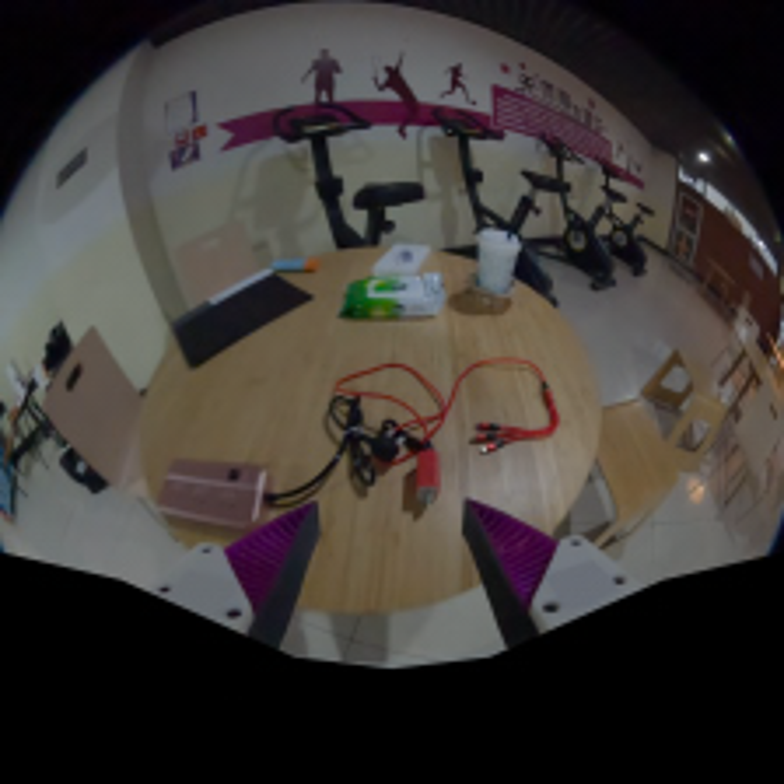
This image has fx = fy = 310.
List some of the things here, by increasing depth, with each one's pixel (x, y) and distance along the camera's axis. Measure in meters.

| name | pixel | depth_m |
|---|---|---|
| pink power bank | [222, 495] | 0.309 |
| black cable | [355, 442] | 0.382 |
| red charging cable | [491, 435] | 0.394 |
| clear plastic cup | [498, 250] | 0.523 |
| green wet wipes pack | [386, 295] | 0.582 |
| black folder | [218, 323] | 0.604 |
| wooden chair | [638, 470] | 0.664 |
| white card | [400, 260] | 0.725 |
| wooden chair | [208, 264] | 1.141 |
| black exercise bike | [579, 243] | 2.431 |
| black exercise bike | [621, 236] | 2.810 |

